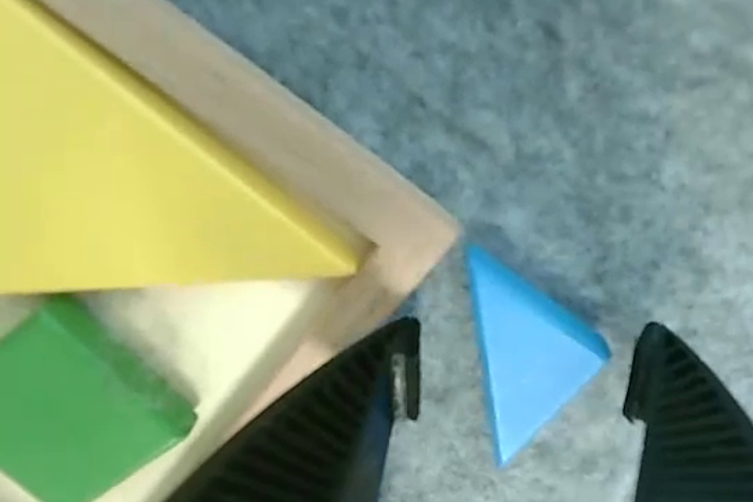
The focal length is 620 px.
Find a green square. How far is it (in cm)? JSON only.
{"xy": [88, 413], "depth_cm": 11.8}
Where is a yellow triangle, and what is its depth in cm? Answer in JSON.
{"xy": [121, 195], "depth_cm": 10.3}
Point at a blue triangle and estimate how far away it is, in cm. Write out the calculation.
Position in the image: (542, 352)
Edge pixels: (483, 355), (602, 339)
Size in pixels = sqrt((602 - 483)**2 + (355 - 339)**2) = 120 px
Real size ~ 2.3 cm
Depth = focal length * real size / size in pixels = 620 * 2.3 / 120 = 11.9 cm
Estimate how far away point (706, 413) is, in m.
0.095
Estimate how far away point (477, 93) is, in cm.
10.9
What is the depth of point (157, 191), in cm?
10.4
